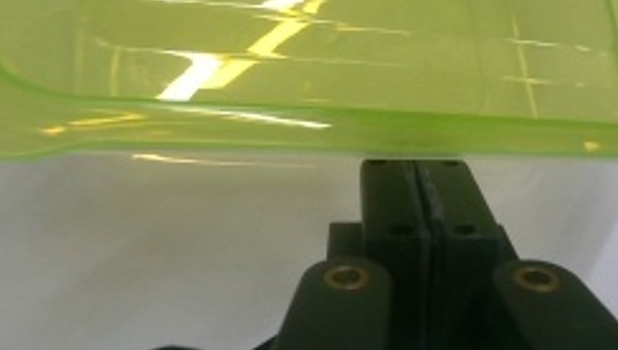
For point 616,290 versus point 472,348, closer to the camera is point 472,348.
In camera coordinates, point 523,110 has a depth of 16.9cm.
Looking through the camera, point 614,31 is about 19.0cm away.
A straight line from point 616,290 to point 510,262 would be 9.7cm long.
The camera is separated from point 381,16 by 16.5cm.
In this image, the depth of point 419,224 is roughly 8.4cm.
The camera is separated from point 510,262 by 7.5cm.
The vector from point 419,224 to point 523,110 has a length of 10.3cm.
